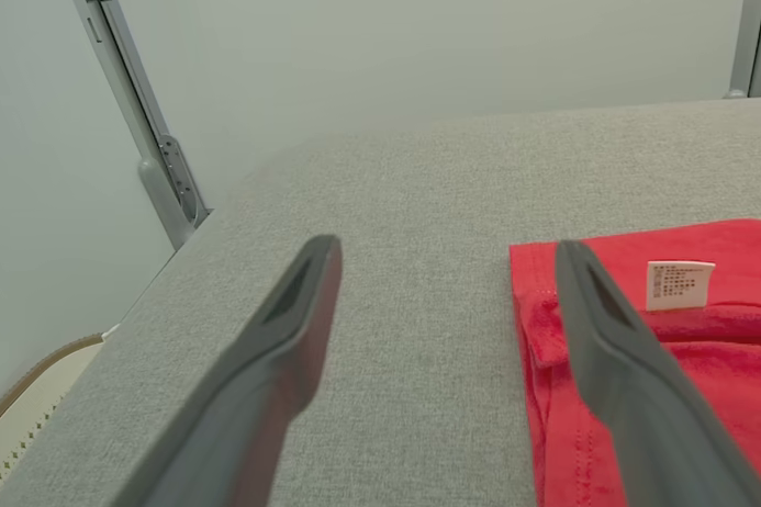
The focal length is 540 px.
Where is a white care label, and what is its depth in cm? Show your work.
Position in the image: (678, 279)
Endpoints: (647, 286), (707, 286)
Size in pixels = 707 - 647 = 60 px
Actual size ≈ 2.6 cm
Distance = focal length * actual size / size in pixels = 540 * 2.6 / 60 = 23.4 cm
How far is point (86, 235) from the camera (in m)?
0.72
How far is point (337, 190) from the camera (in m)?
0.43
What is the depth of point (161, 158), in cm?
91.8
